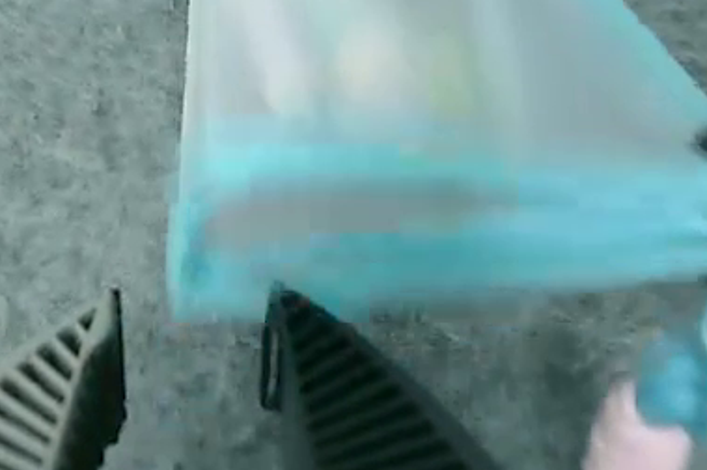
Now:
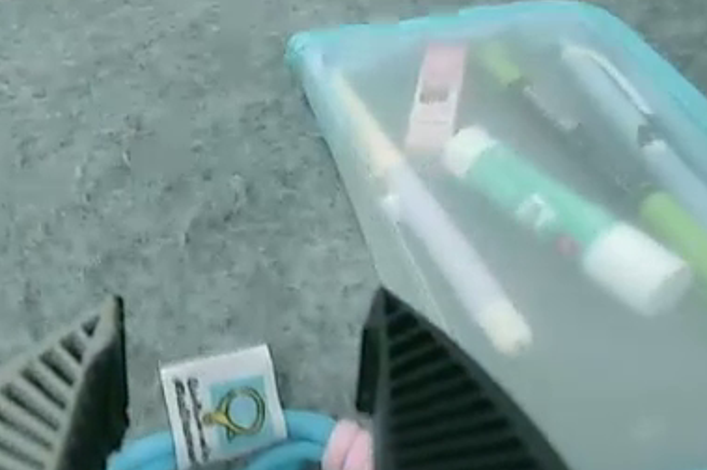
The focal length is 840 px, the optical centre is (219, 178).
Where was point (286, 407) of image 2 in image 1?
moved
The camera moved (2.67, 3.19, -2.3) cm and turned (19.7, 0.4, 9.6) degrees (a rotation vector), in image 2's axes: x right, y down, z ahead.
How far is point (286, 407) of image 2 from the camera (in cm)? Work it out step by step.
Match in image 1: it moved, so can't triangulate
Depth by eye ≈ 21.7 cm
